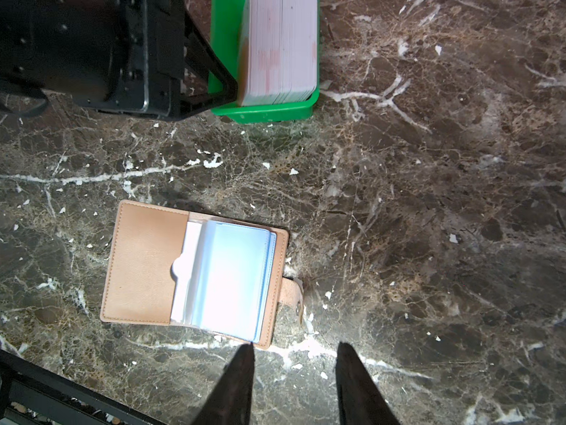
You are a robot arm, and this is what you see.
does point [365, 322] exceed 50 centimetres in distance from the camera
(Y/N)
N.
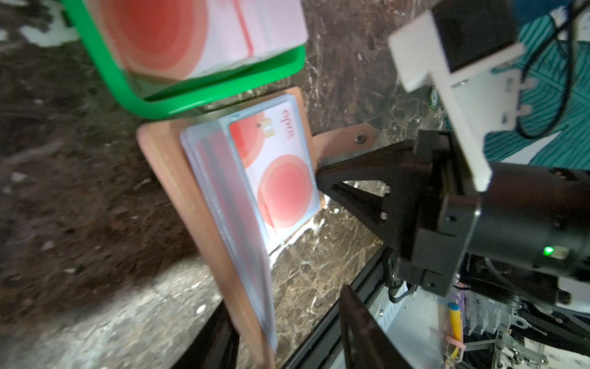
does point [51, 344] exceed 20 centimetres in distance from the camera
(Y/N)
N.
